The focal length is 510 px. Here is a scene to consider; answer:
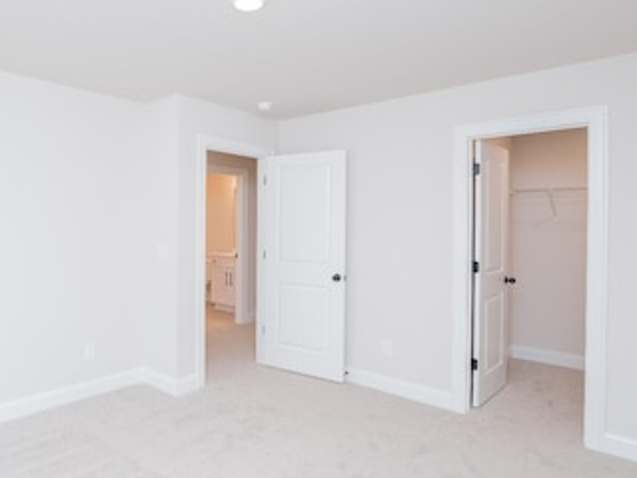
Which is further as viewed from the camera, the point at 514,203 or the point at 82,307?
the point at 514,203

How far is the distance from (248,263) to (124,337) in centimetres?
308

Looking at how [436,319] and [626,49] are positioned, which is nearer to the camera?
[626,49]

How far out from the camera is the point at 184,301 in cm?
394

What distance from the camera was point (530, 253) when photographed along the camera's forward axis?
18.4 feet

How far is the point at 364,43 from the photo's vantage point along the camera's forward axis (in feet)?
9.50

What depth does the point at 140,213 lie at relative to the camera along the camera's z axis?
4.07m

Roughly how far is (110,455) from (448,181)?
3017 millimetres

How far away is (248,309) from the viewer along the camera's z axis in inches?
275

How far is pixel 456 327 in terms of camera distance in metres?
4.02

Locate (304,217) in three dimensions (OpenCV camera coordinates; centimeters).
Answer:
(-17, -21, 463)

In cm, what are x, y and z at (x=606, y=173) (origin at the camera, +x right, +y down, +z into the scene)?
(168, -41, 346)

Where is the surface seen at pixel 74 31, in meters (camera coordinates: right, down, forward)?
(-1.31, -1.11, 2.47)

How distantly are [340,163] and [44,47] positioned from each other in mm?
2523

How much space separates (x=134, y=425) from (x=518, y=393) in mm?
3053

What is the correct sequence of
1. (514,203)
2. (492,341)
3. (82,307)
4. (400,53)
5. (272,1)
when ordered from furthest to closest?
1. (514,203)
2. (492,341)
3. (82,307)
4. (400,53)
5. (272,1)

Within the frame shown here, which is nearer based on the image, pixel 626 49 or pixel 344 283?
pixel 626 49

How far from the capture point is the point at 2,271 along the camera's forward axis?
3.13 m

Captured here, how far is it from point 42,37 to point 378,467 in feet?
10.0

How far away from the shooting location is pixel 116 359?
394cm

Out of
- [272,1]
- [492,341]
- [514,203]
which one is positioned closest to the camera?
[272,1]

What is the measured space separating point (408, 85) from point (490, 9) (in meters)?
1.34

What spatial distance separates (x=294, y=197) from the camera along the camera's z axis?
4.67 m
